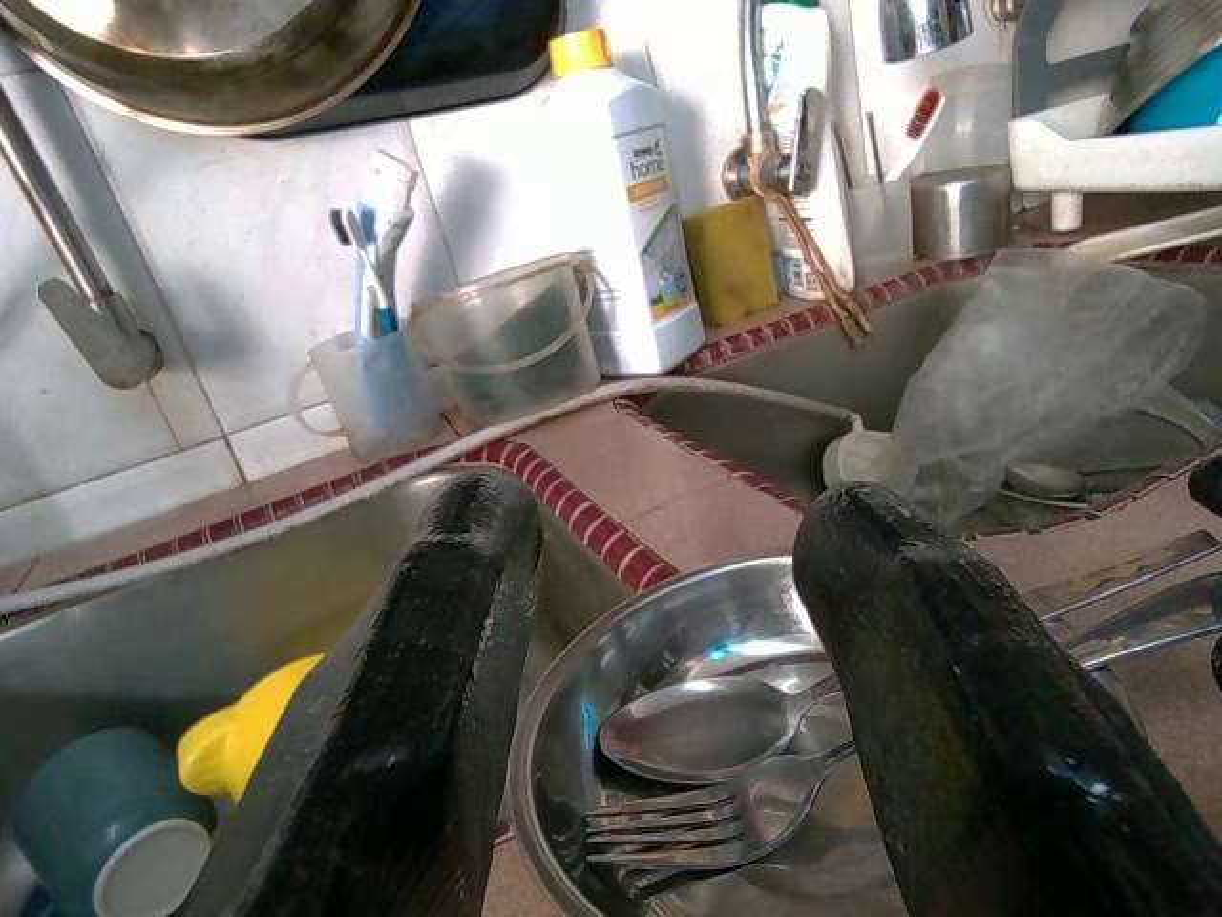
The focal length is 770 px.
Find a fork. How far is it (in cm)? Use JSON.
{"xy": [722, 826], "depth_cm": 18.0}
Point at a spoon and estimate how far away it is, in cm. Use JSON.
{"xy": [701, 730], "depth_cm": 20.6}
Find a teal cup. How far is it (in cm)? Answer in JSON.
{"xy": [107, 830], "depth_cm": 38.0}
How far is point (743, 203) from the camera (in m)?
0.60
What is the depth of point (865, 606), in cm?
8.4
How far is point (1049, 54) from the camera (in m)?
0.68
